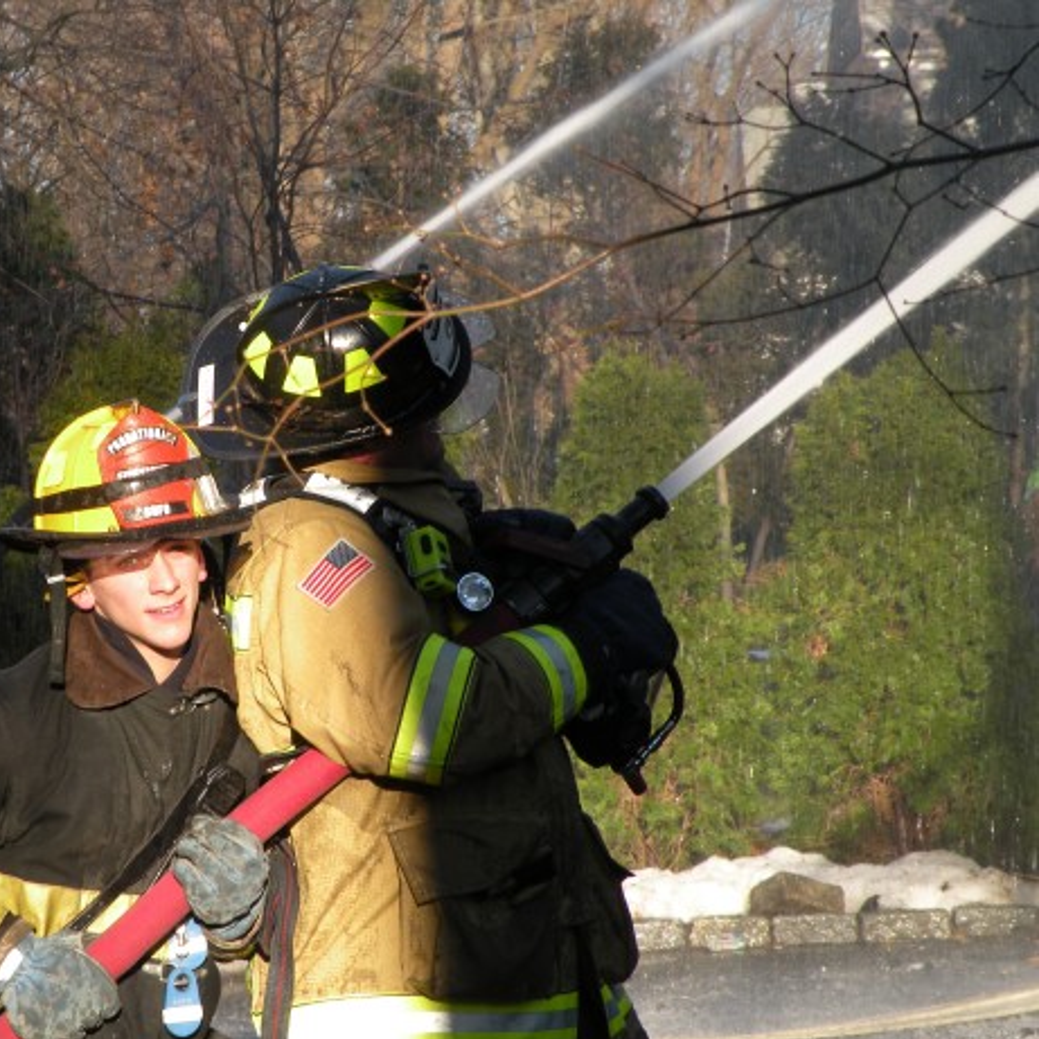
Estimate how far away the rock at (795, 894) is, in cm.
1868.7
